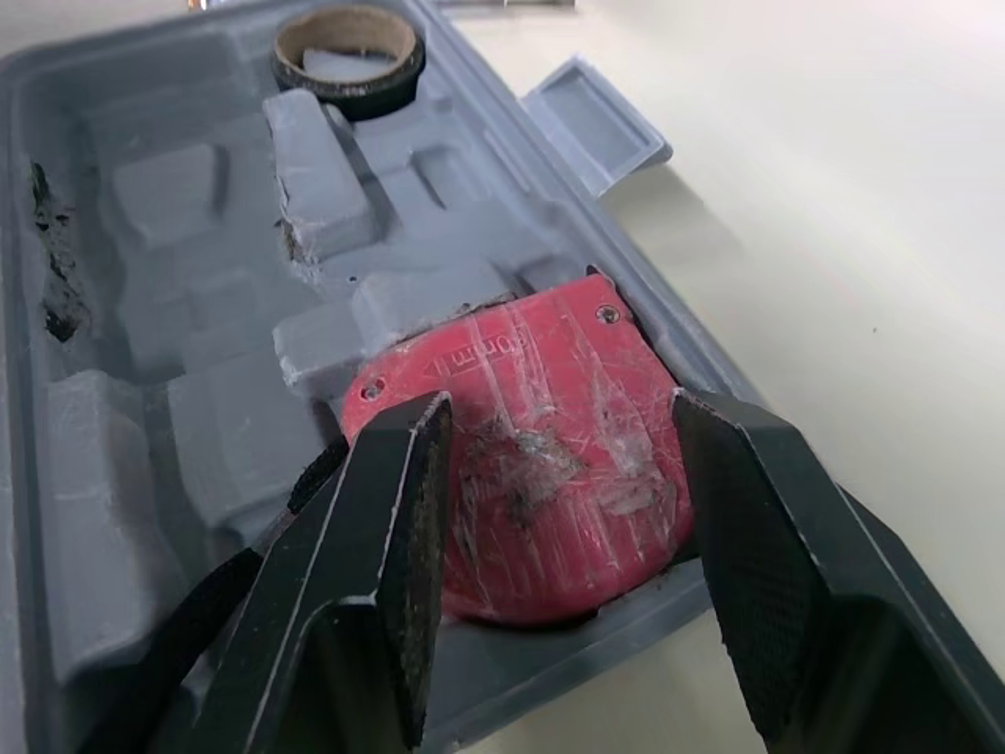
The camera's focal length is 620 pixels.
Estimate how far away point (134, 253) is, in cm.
13.7
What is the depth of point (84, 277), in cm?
13.4
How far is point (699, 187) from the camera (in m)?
0.156
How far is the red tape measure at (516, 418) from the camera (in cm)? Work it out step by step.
Physical size ~ 5.5 cm
Endpoints: (460, 317), (615, 597)
Apparent size = sqrt((615 - 460)**2 + (597 - 317)**2) = 320 px
Depth = focal length * physical size / apparent size = 620 * 5.5 / 320 = 10.7 cm
